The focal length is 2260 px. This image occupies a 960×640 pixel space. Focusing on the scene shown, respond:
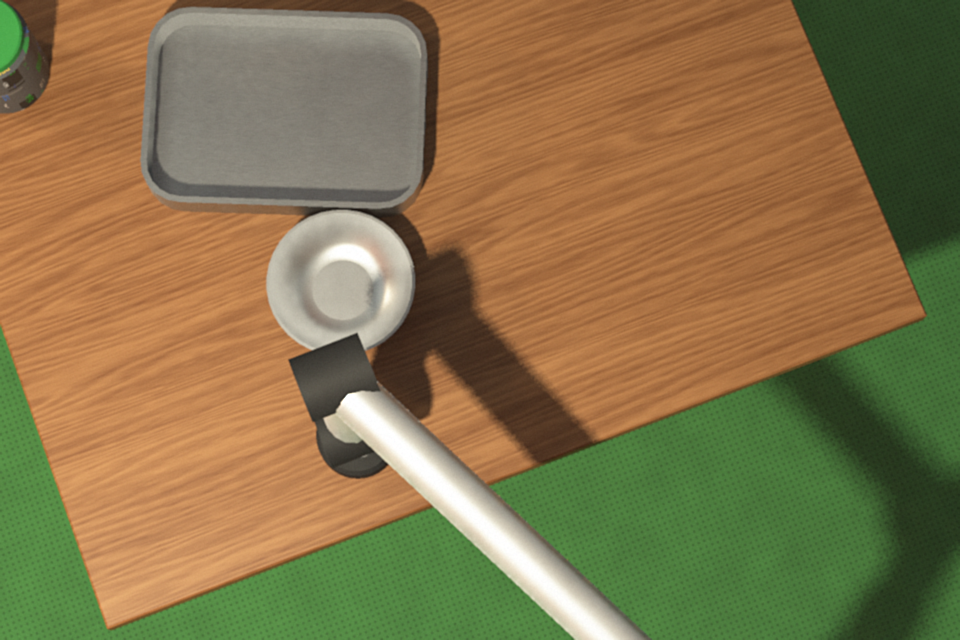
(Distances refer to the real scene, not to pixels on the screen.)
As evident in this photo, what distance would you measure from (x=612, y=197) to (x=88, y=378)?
1.873 ft

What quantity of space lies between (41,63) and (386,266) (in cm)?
41.2

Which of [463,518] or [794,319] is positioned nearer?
[463,518]

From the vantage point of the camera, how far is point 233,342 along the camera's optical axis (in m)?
2.317

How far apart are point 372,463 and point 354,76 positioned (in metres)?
0.414

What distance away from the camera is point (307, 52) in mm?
2372

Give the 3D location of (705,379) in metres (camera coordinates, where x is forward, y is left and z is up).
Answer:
(2.311, -0.231, -0.061)

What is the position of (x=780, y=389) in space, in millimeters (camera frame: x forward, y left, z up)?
(3008, -400, -93)

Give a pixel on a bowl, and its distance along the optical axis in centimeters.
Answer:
(340,280), 232.6 centimeters

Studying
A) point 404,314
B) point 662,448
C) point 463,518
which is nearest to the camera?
point 463,518

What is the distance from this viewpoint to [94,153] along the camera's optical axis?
235.4cm

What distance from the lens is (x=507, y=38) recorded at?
237.9 cm

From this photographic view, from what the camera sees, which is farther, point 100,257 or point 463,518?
point 100,257

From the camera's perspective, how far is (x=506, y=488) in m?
2.982

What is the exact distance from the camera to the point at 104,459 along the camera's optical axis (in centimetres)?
229.4

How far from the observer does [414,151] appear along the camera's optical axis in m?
2.353

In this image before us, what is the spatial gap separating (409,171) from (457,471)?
0.421 metres

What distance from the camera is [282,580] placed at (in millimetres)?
2959
